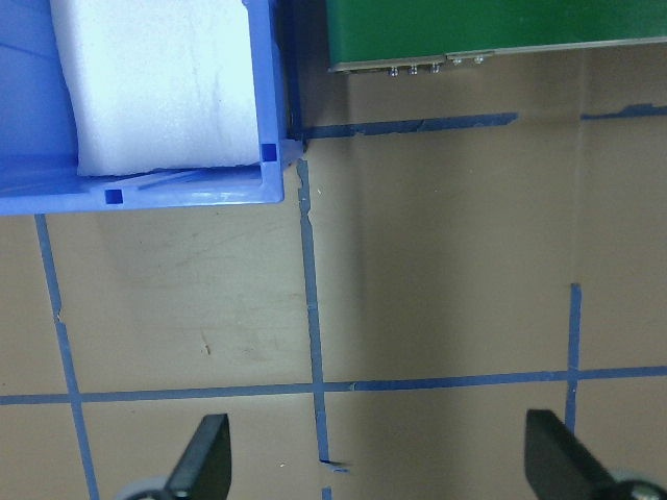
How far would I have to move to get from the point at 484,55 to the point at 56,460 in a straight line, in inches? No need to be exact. Approximately 22 inches.
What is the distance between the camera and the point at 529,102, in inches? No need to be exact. Somewhere near 16 inches.
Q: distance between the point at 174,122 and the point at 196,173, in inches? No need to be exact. They're about 2 inches apart.
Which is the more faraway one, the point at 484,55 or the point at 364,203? The point at 364,203 is deeper.
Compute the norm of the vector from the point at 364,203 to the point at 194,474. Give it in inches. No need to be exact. About 13 inches, straight-line.
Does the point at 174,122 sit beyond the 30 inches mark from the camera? no
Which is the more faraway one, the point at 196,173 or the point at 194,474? The point at 196,173 is the more distant one.
